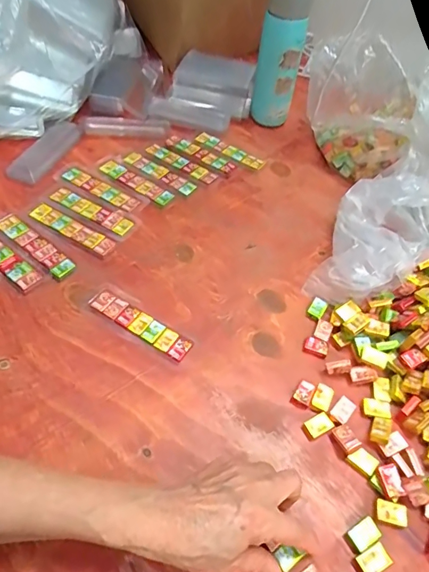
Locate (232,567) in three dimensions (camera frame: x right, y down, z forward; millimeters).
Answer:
(13, 199, 301)

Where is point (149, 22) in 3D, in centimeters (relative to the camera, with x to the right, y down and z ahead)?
(-12.2, -49.2, 79.6)

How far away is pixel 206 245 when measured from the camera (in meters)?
0.54

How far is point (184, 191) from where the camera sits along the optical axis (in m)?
0.59

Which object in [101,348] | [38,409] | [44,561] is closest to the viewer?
[44,561]

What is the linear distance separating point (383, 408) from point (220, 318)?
7.47 inches

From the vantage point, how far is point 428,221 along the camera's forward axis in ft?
1.71

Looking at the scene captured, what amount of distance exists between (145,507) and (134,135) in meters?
0.56

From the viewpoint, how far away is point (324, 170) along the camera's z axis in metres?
0.67

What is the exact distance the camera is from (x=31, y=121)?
624 millimetres

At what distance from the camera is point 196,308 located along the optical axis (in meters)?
0.48

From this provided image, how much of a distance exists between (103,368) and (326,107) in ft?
1.61

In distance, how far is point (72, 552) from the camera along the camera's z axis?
32.9cm

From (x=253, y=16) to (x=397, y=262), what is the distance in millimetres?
593

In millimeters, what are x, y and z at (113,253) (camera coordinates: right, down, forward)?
(-123, -39, 519)

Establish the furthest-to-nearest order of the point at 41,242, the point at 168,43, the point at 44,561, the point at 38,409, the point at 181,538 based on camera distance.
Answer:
the point at 168,43, the point at 41,242, the point at 38,409, the point at 44,561, the point at 181,538

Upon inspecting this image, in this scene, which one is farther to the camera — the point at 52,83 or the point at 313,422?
the point at 52,83

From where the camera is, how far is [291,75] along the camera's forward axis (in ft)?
2.14

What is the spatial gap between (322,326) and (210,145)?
345 mm

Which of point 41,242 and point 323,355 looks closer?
point 323,355

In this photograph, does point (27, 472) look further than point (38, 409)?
No

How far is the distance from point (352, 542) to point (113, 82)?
816mm

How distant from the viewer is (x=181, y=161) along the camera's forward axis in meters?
0.64
